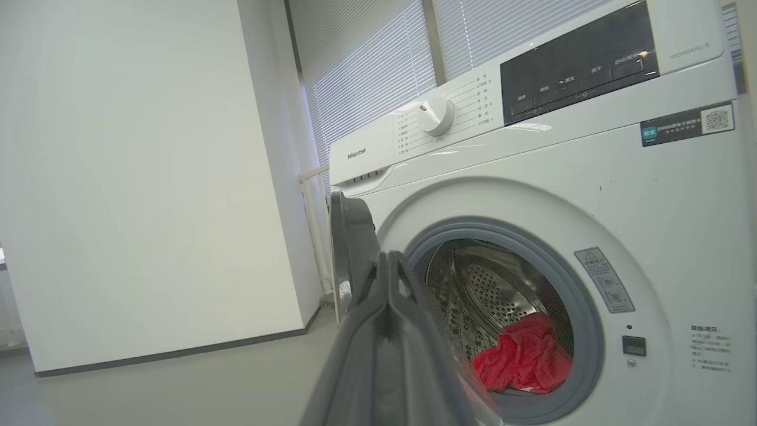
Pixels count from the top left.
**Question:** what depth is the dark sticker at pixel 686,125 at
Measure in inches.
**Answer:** approx. 9.6 inches

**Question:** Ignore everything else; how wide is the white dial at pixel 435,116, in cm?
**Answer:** approx. 5.7 centimetres

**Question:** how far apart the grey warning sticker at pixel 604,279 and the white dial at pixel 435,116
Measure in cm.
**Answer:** approx. 29.4 centimetres

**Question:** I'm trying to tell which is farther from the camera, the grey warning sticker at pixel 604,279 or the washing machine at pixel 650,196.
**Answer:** the grey warning sticker

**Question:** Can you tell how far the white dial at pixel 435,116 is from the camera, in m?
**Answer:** approx. 0.421 metres

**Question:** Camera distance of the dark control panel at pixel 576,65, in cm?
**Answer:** approx. 30.3 centimetres

